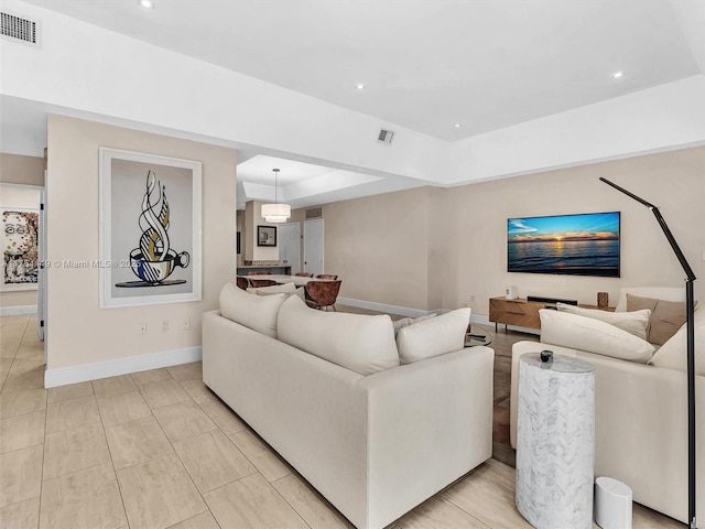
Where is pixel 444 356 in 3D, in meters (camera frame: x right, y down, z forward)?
(0.48, 0.48, 1.86)

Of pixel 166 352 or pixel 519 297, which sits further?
pixel 519 297

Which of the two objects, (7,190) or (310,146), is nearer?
(310,146)

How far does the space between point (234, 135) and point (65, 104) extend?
141 cm

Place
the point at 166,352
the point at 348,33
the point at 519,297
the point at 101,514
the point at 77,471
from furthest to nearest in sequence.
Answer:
the point at 519,297 > the point at 166,352 > the point at 348,33 > the point at 77,471 > the point at 101,514

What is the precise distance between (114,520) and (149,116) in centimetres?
317

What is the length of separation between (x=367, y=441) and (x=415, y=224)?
18.1 ft

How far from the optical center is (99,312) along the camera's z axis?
349 centimetres

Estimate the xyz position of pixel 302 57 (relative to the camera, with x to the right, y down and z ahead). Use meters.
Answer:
(-0.48, -1.98, 3.44)

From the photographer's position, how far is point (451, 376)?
5.86ft

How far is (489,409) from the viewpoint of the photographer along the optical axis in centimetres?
206

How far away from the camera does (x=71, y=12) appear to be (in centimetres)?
284

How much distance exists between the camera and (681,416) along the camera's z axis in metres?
1.57

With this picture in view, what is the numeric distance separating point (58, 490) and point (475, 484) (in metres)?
2.17

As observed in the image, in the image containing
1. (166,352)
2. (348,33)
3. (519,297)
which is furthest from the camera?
(519,297)

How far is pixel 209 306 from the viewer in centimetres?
421

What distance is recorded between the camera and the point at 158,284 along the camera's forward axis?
3.83m

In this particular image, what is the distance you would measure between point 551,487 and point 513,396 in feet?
2.17

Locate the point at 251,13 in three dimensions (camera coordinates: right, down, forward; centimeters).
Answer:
(-79, -196, 280)

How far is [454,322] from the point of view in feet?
6.48

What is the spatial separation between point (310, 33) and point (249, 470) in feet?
10.8

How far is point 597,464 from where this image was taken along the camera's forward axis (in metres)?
1.81
